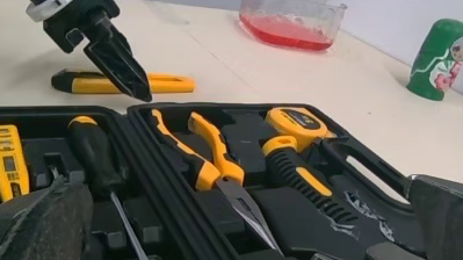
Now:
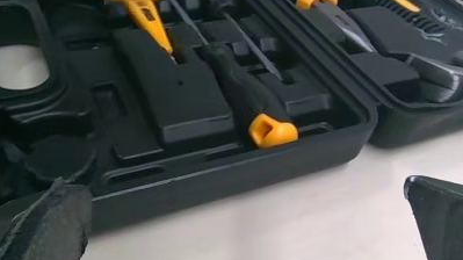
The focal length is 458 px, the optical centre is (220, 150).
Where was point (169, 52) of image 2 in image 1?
hidden
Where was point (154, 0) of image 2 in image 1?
[31, 172]
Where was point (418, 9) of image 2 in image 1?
[330, 193]
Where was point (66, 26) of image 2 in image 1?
out of view
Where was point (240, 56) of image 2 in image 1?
[116, 249]
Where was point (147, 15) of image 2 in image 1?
[15, 192]
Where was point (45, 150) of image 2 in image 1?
out of view
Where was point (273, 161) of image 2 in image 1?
out of view
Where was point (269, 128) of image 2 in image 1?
out of view
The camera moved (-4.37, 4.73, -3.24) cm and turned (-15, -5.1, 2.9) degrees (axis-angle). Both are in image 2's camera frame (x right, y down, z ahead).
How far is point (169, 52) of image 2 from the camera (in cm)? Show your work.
Match in image 1: hidden, so can't triangulate
Estimated depth ≈ 26.5 cm
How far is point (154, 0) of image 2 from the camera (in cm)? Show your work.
Match in image 1: (31, 172)
Lens distortion: small
Corrected for the turn = (31, 172) rotated by (15, 5.1, -2.9) degrees = (73, 60)
Parallax in x = 73 - 154 = -81 px
Pixels from centre = 73 - 220 = -147 px
Depth = (focal length * move right - pixels from centre * move ahead) / parallax = (458 * (-4.37) - (-147) * (-3.24)) / (-81) = (-2001.46 - 476.28) / (-81) = -2477.74 / (-81) = 30.6 cm
